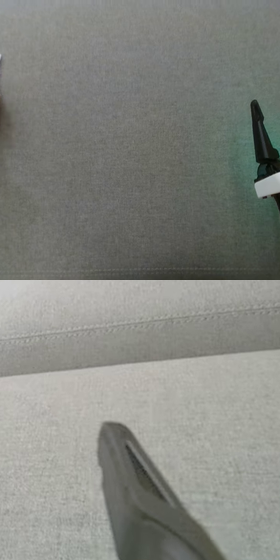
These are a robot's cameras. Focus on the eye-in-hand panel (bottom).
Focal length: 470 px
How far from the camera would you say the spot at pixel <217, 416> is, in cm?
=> 29.5 cm
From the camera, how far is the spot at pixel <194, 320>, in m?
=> 0.550 m
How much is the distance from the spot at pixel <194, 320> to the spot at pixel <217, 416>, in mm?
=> 277 mm
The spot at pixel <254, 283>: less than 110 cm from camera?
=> yes
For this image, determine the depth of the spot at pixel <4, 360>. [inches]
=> 22.1 in
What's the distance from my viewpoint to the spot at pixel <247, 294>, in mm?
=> 558 mm
